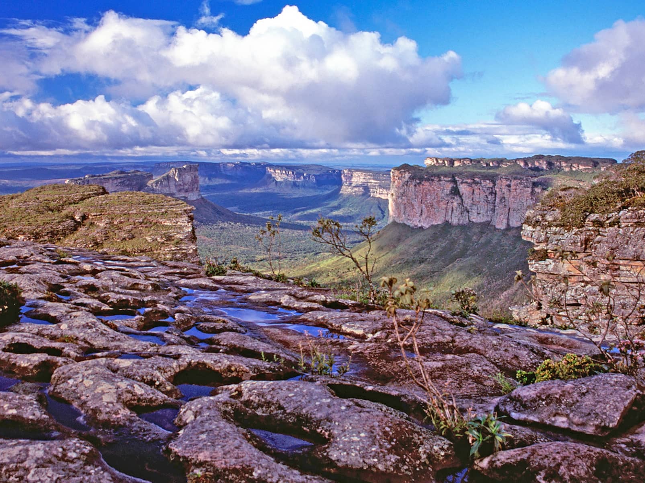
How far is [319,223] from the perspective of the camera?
23.6m

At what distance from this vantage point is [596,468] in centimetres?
566

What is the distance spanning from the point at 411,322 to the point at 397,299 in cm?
308

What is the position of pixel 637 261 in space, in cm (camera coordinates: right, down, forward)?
(1795, 117, 2351)

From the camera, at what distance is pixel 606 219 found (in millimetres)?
25236

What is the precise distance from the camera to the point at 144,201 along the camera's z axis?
53.4 m

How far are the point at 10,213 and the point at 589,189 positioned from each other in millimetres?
50675

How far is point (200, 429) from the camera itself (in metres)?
6.44

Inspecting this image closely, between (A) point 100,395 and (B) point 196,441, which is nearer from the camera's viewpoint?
(B) point 196,441

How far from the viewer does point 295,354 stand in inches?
451

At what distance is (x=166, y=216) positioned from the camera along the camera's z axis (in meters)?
46.3

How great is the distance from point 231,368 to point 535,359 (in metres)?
8.23

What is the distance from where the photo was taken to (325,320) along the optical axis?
1505 centimetres

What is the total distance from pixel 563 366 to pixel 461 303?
968cm

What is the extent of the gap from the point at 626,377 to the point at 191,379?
861cm

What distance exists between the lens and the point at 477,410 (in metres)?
7.92

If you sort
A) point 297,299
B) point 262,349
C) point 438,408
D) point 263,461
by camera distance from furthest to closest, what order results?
point 297,299 → point 262,349 → point 438,408 → point 263,461

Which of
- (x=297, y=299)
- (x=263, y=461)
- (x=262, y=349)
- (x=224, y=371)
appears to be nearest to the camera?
(x=263, y=461)

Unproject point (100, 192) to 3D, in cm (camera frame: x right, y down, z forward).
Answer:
(-3080, -676, 5796)

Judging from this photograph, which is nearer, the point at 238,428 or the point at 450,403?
the point at 238,428

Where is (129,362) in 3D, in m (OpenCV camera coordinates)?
(-4.00, 2.50, 8.65)

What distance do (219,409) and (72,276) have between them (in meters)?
14.4

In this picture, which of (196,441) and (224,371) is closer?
(196,441)
